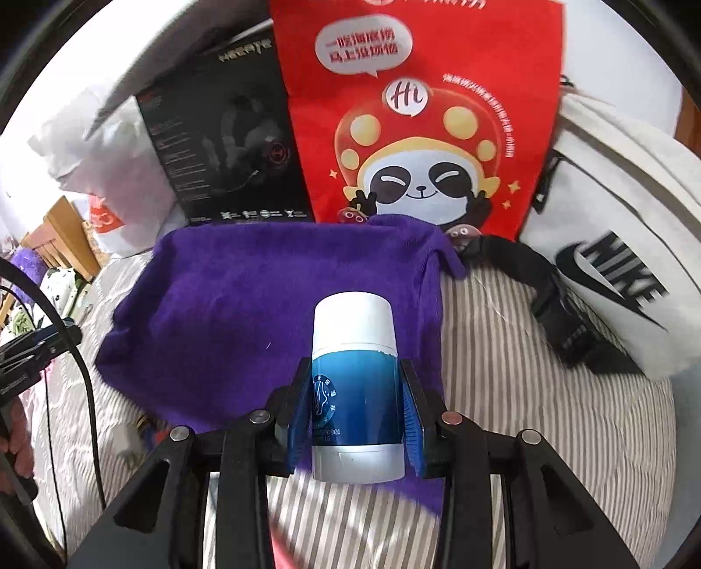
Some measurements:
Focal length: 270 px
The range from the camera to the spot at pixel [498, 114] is 0.15 metres.
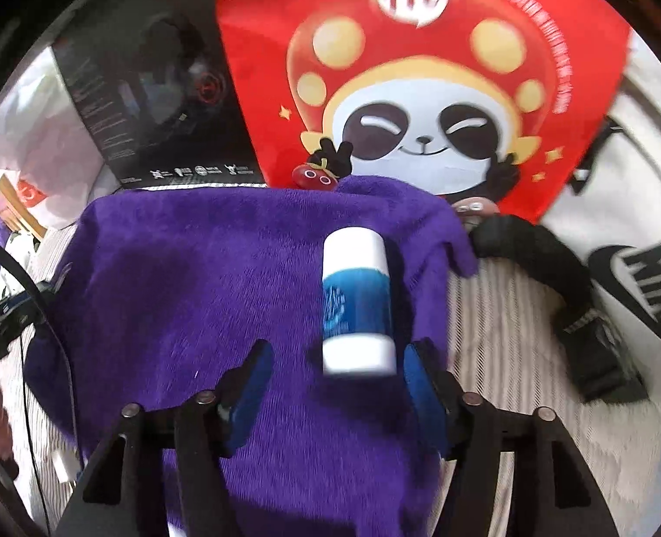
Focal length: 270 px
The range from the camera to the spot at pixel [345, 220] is 0.16 metres.
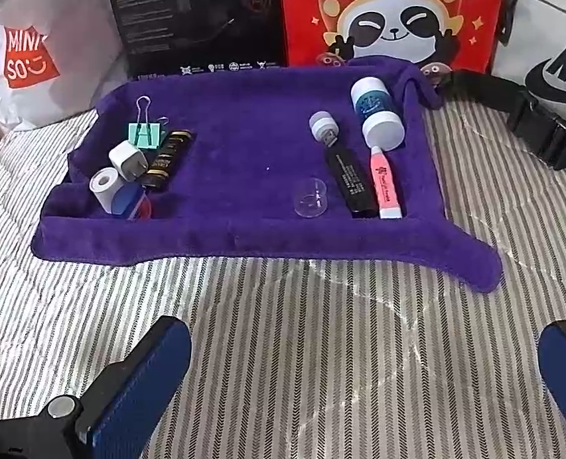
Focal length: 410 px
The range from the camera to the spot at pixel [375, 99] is 0.35 metres.
